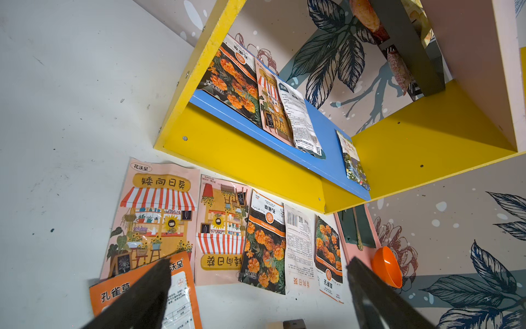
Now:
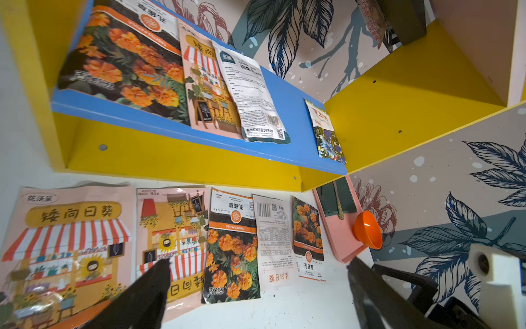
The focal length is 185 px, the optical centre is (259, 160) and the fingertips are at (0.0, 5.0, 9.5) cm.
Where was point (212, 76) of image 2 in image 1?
[273, 99]
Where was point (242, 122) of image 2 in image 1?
[293, 134]
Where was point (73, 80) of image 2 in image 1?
[205, 85]
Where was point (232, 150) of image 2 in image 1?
[283, 153]
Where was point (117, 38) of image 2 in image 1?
[224, 65]
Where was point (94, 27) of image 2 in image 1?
[214, 56]
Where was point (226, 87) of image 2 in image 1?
[283, 108]
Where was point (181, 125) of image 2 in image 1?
[255, 126]
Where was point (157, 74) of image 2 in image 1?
[243, 90]
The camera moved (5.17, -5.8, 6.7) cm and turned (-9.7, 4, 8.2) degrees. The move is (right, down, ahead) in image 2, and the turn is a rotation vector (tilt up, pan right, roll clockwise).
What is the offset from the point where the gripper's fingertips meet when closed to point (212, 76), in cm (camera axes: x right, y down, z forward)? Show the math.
In image 1: (273, 99)
Lens distortion: small
Corrected for the turn = (273, 99) rotated by (9.7, -4, -8.2) degrees = (249, 61)
Disparity in x = 249 - 212 = 37 px
Pixels from centre = 249 - 259 = -10 px
Depth = (focal length × move right - pixels from centre × move ahead) / disparity = (185 × 5.17 - (-10) × 6.7) / 37 = (956.45 - (-67)) / 37 = 1023.45 / 37 = 27.7 cm
Right of the camera ≈ -7.0 cm
Down from the camera ≈ -11.7 cm
Offset = (right, down, depth) - fingertips = (-7.0, -11.7, 27.7) - (0.0, 5.0, 9.5) = (-7.0, -16.7, 18.2) cm
Would closing now pinch that exact spot? no
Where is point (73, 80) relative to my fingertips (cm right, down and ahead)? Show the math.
In image 1: (205, 85)
Lens distortion: small
Corrected for the turn = (205, 85) rotated by (9.7, -4, -8.2) degrees = (171, 54)
Disparity in x = 171 - 73 = 98 px
Pixels from centre = 171 - 259 = -88 px
Depth = (focal length × move right - pixels from centre × move ahead) / disparity = (185 × 5.17 - (-88) × 6.7) / 98 = (956.45 - (-589.6)) / 98 = 1546.05 / 98 = 15.8 cm
Right of the camera ≈ -15.9 cm
Down from the camera ≈ -6.4 cm
Offset = (right, down, depth) - fingertips = (-15.9, -6.4, 15.8) - (0.0, 5.0, 9.5) = (-15.9, -11.4, 6.3) cm
Would closing now pinch that exact spot? no
